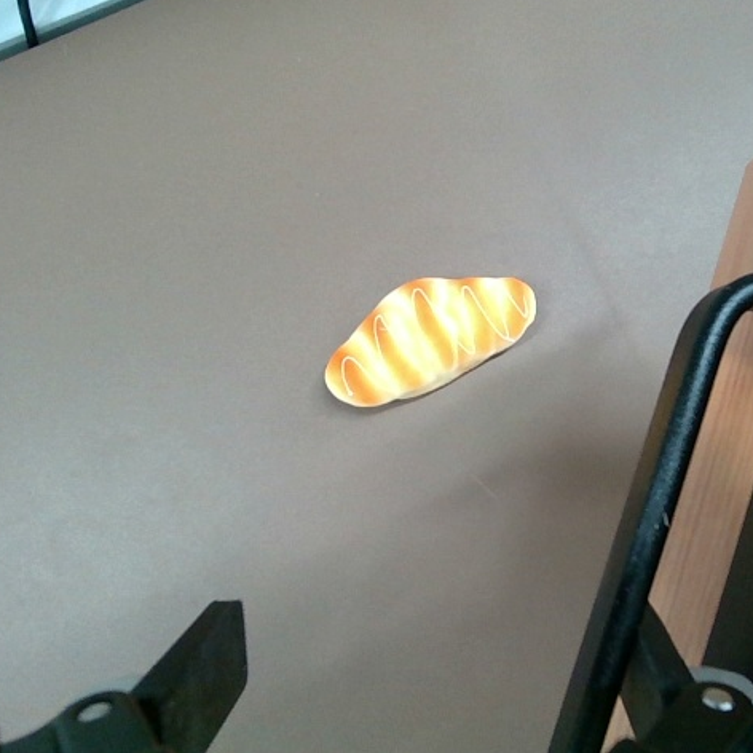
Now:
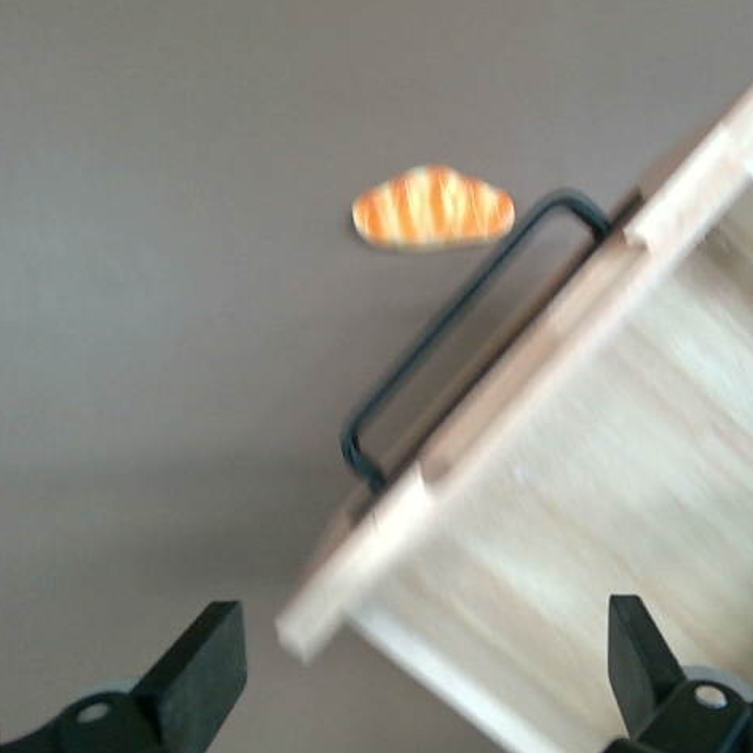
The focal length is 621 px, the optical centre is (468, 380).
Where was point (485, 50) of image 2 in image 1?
[418, 114]
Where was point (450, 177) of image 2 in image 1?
[435, 286]
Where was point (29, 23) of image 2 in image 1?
out of view
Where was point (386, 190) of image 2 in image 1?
[360, 335]
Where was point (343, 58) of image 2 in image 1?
[246, 193]
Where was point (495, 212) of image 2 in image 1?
[512, 306]
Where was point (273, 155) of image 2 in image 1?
[199, 346]
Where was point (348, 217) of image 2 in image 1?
[323, 389]
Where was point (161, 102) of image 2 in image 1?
[37, 337]
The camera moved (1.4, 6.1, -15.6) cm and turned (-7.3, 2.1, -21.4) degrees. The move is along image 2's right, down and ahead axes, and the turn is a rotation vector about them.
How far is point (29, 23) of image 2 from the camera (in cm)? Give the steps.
Same point in image 1: out of view, so can't triangulate
Depth ≈ 50.6 cm
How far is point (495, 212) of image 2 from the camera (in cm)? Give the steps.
Same point in image 1: (512, 306)
Lens distortion: small
Without the rotation = (512, 306) rotated by (7.3, -2.1, 21.4) degrees = (530, 244)
Parallax in x = 530 - 495 = 35 px
Pixels from centre = 530 - 468 = 62 px
Depth = (focal length × move right - pixels from centre × move ahead) / parallax = (621 × 1.4 - 62 × (-15.6)) / 35 = (869.4 - (-967.2)) / 35 = 1836.6 / 35 = 52.5 cm
